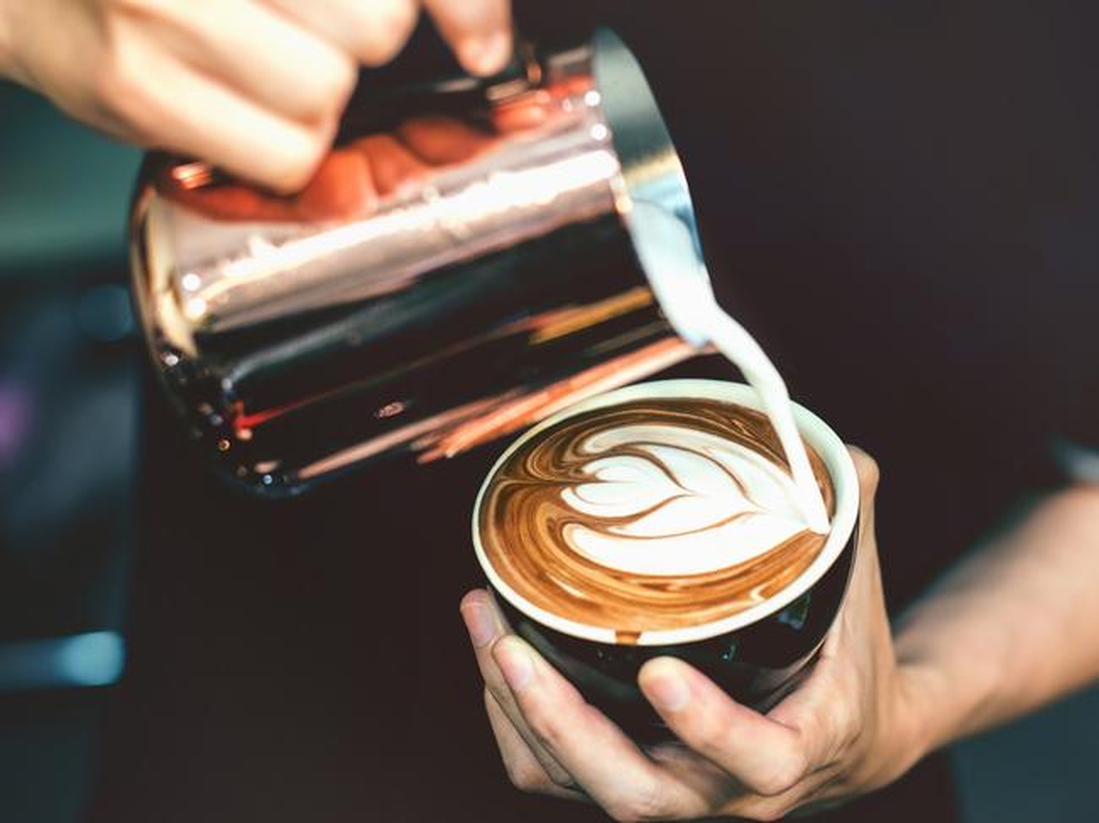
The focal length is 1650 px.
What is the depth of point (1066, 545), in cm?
53.5
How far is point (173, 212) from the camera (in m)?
0.343
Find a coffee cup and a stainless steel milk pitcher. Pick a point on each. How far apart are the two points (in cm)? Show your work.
Coffee cup: pixel (707, 644), depth ≈ 37.8 cm
Stainless steel milk pitcher: pixel (421, 274), depth ≈ 34.1 cm
Gap in the image plane ≈ 10.3 cm
Depth gap = 37.8 - 34.1 = 3.7 cm
Total distance = sqrt(gap in the image plane^2 + depth gap^2) = sqrt(10.3^2 + 3.7^2) = 10.9 cm
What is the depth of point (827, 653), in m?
0.423
